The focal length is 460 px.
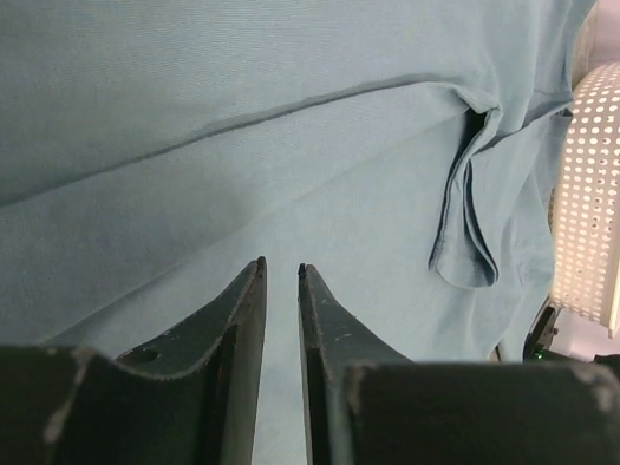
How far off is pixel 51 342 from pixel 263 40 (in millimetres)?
131

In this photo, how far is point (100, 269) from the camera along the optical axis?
0.147 metres

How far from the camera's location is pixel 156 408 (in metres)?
0.048

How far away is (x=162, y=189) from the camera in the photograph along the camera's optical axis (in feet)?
0.517

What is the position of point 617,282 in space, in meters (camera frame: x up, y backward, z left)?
(-0.058, -0.544, -0.359)

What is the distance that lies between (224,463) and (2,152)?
0.100m

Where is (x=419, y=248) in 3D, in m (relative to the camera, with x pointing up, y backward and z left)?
(-0.011, -0.317, -0.075)

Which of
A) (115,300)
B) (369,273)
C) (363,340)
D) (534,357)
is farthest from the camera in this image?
(534,357)

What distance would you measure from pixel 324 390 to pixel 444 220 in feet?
1.018

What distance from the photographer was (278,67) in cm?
18.7

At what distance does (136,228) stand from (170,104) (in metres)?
0.043

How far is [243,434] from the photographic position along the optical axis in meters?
0.099

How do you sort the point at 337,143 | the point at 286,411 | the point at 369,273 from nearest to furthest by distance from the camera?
the point at 337,143 < the point at 286,411 < the point at 369,273

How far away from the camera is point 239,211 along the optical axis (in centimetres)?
18.5

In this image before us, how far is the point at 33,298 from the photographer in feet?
0.437

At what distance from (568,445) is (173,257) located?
0.498ft

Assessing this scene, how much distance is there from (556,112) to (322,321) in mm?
497

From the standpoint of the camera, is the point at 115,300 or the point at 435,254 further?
the point at 435,254

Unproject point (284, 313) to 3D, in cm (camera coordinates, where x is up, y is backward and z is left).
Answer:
(-3.8, -22.1, 1.2)

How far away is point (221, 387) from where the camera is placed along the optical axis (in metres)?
0.071

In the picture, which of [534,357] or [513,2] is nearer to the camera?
[513,2]

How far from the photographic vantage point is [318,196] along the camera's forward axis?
223 mm

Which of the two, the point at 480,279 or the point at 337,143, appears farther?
the point at 480,279
